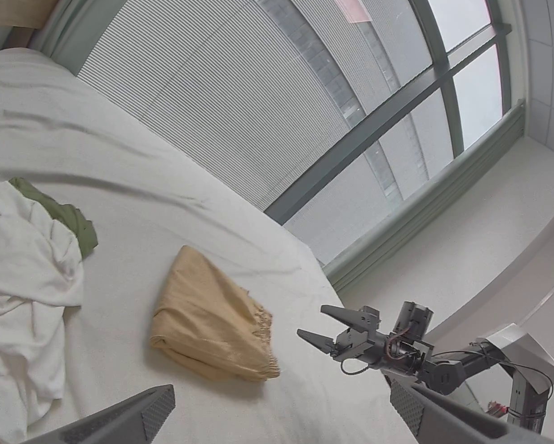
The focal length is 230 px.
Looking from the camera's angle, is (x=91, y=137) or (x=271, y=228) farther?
(x=271, y=228)

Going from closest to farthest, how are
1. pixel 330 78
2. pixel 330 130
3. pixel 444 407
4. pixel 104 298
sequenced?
pixel 444 407 → pixel 104 298 → pixel 330 78 → pixel 330 130

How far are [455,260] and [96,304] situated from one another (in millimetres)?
2279

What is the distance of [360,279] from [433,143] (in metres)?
1.32

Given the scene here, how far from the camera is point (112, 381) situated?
7.49 inches

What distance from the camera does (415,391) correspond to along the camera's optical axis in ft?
0.22

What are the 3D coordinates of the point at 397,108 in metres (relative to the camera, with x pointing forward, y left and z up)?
(1.342, -0.748, 0.746)

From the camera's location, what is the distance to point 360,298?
78.28 inches

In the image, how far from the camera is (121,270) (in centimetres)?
32.4

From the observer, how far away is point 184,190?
0.74m

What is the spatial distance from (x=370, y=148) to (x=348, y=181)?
257mm

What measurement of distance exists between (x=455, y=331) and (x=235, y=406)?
2.63 m

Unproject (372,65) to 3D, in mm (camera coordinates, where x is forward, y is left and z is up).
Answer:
(1245, -560, 966)

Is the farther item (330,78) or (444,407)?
(330,78)

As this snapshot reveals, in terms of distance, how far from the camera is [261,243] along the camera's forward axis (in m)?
0.95

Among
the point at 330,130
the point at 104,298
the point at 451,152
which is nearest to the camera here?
the point at 104,298

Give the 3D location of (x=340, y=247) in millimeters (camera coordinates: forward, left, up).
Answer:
(1882, -529, -202)

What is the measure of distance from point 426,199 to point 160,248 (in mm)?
1977

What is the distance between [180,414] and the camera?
0.713 ft

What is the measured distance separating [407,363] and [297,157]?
52.25 inches

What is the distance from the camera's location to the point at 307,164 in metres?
1.51

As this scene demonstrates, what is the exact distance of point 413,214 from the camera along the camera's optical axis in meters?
1.79
